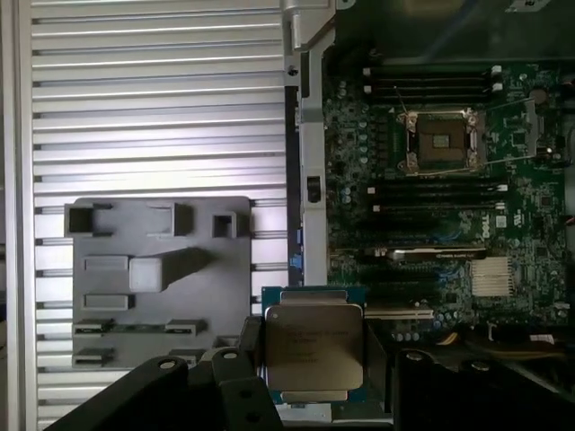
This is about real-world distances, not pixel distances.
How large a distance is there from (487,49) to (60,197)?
20.83 inches

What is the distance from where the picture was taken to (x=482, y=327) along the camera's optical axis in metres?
0.407

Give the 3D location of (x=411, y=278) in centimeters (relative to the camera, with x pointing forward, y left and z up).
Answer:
(40.7, -14.4, -6.8)

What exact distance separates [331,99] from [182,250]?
0.802 ft

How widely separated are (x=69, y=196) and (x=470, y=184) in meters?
0.484

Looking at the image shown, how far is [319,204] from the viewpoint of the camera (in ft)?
0.856

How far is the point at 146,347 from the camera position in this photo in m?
0.419

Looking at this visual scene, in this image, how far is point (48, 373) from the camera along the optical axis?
43.4cm

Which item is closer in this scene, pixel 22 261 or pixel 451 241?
pixel 451 241

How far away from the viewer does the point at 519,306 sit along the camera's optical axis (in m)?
0.407

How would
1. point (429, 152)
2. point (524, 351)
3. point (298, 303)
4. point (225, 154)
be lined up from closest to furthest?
point (298, 303), point (524, 351), point (429, 152), point (225, 154)

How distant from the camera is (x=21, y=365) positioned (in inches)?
17.12

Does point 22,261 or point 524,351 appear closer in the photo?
point 524,351

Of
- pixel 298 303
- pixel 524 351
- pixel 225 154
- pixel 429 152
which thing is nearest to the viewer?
pixel 298 303

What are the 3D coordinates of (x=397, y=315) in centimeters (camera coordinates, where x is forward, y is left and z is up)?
(39.7, -12.4, -10.8)

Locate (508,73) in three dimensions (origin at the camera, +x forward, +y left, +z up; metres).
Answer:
(0.412, -0.260, 0.173)

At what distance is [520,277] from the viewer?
408mm

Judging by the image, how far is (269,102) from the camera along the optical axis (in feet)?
1.420

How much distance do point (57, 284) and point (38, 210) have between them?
0.096 meters

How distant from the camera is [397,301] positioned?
1.336 feet

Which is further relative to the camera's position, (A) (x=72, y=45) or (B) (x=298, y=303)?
(A) (x=72, y=45)

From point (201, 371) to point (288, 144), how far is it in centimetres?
33.7
